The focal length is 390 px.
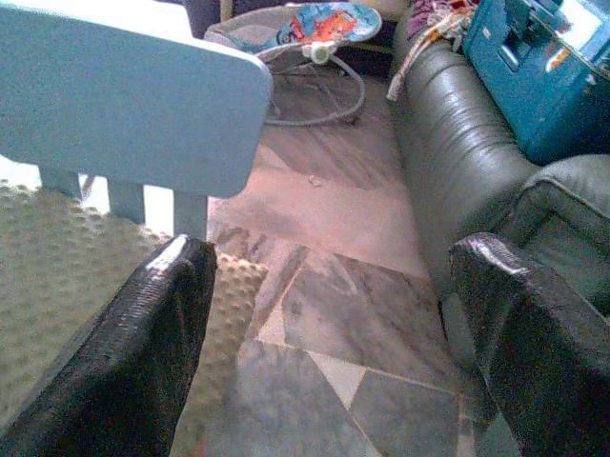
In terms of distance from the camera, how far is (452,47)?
3.679 feet

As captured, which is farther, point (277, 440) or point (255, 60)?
point (277, 440)

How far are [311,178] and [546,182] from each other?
0.77 metres

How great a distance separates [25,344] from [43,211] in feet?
0.59

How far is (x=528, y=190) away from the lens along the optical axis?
645 mm

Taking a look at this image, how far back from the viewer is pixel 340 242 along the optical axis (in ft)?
3.66

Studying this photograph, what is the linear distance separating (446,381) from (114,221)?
775 millimetres

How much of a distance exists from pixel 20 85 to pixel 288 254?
0.71 m

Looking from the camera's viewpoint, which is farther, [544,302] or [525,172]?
[525,172]

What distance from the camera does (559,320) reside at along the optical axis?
0.212 ft

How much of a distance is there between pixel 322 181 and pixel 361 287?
0.42 m

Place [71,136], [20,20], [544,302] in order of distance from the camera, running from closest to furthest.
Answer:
1. [544,302]
2. [20,20]
3. [71,136]

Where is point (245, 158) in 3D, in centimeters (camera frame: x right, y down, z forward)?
(-7.5, -8.3, 48.2)

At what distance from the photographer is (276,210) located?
116.0 centimetres

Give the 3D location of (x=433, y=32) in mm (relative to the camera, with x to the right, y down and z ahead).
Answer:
(391, -593, 1185)

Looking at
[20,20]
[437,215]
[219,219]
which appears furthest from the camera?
[219,219]

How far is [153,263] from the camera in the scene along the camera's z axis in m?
0.08

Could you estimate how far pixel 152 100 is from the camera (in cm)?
44.8

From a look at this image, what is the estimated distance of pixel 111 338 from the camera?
6.0 cm

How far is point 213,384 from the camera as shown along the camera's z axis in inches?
16.23

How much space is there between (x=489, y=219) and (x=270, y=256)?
1.802 feet

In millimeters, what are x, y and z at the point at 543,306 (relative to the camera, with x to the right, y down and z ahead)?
(42, 14, 68)

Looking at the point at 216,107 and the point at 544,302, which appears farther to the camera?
the point at 216,107
